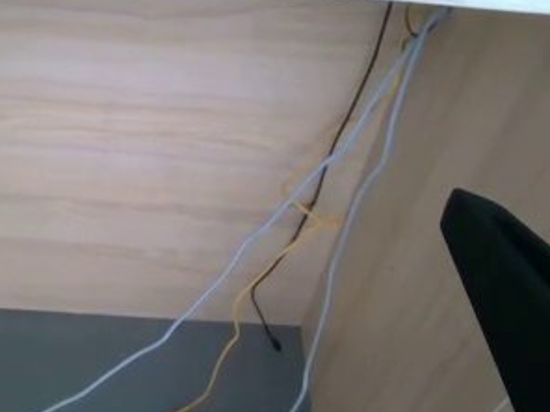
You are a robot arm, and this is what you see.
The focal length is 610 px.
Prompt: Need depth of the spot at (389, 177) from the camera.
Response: 39.1 inches

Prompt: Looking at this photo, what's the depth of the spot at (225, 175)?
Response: 42.7 inches

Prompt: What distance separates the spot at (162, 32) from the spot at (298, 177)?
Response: 14.0 inches

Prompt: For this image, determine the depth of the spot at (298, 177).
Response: 43.4 inches

